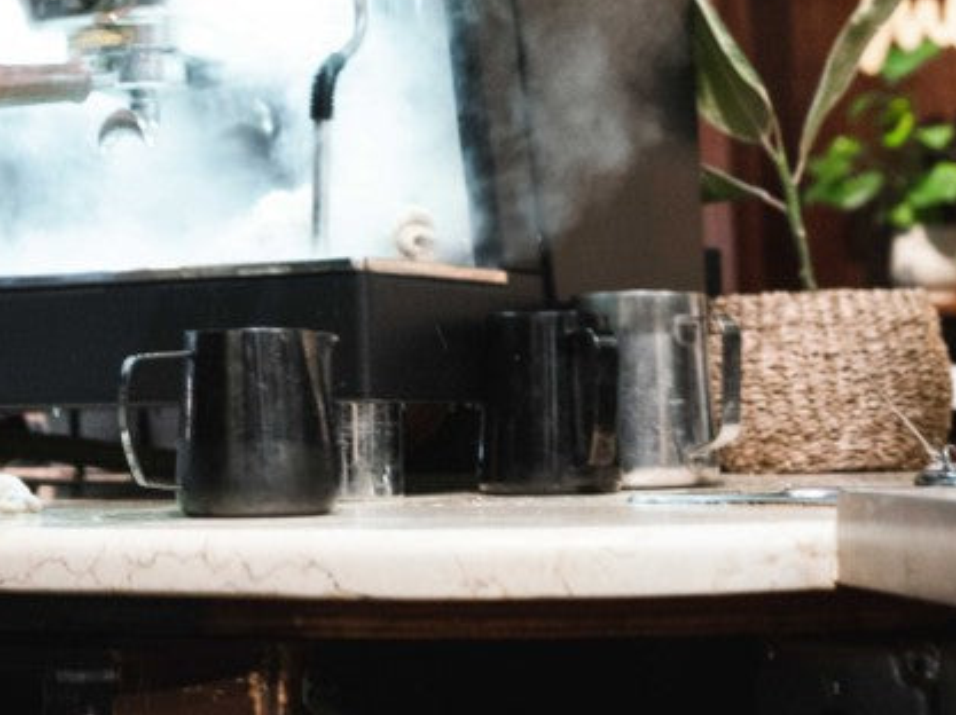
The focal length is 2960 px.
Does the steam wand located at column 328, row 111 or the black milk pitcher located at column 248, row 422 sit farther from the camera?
the steam wand
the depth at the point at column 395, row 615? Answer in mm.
1634 mm
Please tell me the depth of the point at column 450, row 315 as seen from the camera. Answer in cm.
208 cm
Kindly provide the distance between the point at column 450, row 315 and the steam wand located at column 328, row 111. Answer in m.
0.19 m
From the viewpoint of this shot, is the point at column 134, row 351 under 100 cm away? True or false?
false
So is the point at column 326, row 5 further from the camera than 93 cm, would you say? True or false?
true
